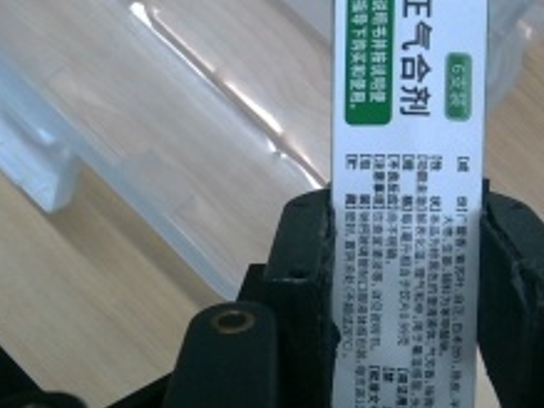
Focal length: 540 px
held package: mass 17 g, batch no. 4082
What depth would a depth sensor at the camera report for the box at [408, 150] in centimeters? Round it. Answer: 10 cm
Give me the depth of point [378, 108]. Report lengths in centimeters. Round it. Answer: 10 cm
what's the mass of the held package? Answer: The held package has a mass of 17 g.
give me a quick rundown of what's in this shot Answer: A gripper is holding a narrow package printed with Chinese text between its two jaws. Behind it, a clear plastic container sits on a light wood-look surface.
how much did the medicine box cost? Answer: Can't tell from the photo.
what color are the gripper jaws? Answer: The gripper jaws are black.
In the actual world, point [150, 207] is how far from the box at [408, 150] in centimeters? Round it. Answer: 17 cm
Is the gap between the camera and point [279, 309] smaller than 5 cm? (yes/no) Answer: no
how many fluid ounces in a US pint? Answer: 16 fluid ounces
